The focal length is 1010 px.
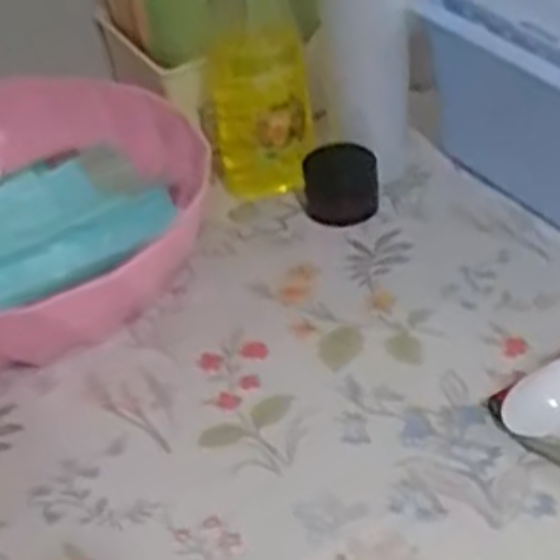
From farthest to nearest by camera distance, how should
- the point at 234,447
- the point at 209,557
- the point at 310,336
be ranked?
the point at 310,336
the point at 234,447
the point at 209,557

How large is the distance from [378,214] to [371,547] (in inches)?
9.58

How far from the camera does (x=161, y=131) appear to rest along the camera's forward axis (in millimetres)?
620

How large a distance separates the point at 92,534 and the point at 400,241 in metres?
0.25

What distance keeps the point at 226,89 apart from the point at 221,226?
83 mm

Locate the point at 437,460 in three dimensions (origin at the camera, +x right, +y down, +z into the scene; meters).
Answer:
(0.072, 0.083, 0.457)

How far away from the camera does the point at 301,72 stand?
1.982ft

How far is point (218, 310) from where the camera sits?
0.54 m

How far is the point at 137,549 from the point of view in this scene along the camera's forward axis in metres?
0.43

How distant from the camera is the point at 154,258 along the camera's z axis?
0.50 meters

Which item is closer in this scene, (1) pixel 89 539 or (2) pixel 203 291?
(1) pixel 89 539

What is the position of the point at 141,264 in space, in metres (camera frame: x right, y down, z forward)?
(-0.067, -0.007, 0.497)

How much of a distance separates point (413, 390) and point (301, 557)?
113 millimetres

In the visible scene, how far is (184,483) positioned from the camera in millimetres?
461

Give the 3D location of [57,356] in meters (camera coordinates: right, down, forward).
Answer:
(-0.116, 0.041, 0.535)

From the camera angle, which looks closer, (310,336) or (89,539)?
(89,539)

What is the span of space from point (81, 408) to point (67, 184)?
0.470 ft

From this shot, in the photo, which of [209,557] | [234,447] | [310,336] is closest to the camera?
[209,557]

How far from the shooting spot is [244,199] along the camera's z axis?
0.64m

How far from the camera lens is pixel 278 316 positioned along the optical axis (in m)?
0.54

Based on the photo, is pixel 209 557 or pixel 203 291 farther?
pixel 203 291

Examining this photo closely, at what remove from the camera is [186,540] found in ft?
1.42

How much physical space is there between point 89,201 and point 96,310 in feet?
0.30
